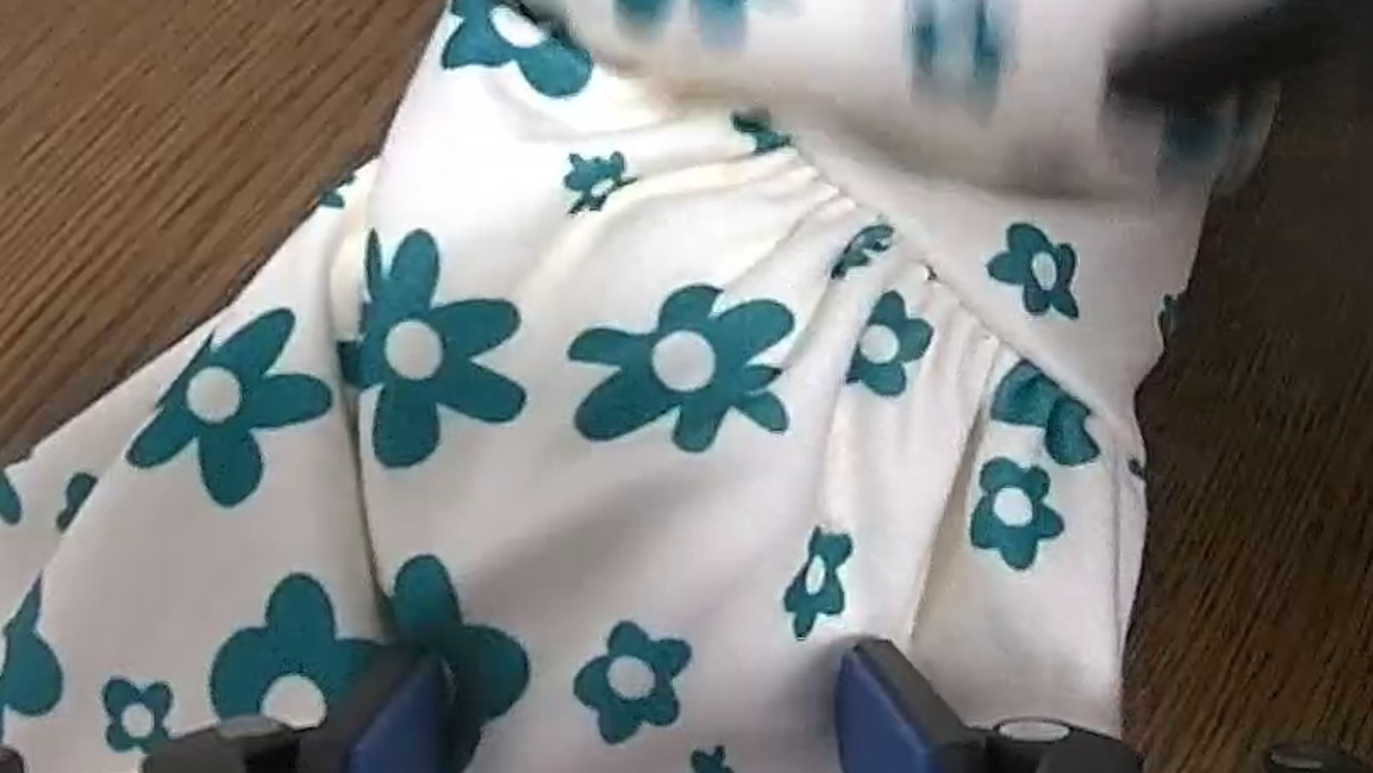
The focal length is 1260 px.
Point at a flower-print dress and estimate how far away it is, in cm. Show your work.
Location: (689, 358)
Edge pixels: (414, 77), (1129, 607)
Apparent size = √((1129 - 414)² + (607 - 77)²) = 890 px
Real size ≈ 12.3 cm
Distance from the camera = focal length · real size / apparent size = 1260 · 12.3 / 890 = 17.4 cm
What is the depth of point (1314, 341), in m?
0.19
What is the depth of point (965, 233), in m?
0.17
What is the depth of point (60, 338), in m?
0.20
